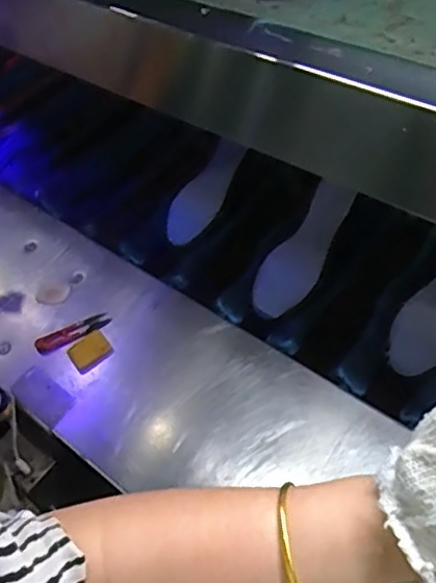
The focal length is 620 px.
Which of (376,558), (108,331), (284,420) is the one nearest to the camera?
(376,558)

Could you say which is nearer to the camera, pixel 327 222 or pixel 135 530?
pixel 135 530

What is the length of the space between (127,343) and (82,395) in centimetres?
8.7

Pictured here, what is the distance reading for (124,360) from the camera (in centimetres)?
82.0

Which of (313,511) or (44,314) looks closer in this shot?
(313,511)

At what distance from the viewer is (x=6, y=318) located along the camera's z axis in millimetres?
906

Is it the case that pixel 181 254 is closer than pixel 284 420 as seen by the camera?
No

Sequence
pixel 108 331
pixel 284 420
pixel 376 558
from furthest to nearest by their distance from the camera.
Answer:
pixel 108 331 > pixel 284 420 > pixel 376 558

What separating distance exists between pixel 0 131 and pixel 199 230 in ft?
2.16

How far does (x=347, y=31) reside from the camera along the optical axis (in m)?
0.45

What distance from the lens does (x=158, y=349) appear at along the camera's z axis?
0.82 metres

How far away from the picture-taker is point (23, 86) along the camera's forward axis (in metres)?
1.39

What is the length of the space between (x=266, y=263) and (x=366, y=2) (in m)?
0.47

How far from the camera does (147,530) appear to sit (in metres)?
0.33

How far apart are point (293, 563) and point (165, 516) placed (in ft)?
0.23

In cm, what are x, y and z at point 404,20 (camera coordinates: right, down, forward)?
(13.8, -20.1, 44.5)

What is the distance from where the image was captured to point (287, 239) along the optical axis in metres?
0.89

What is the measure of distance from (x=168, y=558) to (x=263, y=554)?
0.05 metres

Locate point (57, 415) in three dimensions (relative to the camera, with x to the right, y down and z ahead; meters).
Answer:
(-0.202, 0.155, 0.792)

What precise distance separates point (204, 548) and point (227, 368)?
18.04 inches

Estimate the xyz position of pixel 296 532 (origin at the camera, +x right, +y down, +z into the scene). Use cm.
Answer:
(3.9, 12.0, 32.4)

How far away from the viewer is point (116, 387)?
80.1cm

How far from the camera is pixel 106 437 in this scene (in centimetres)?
76.2
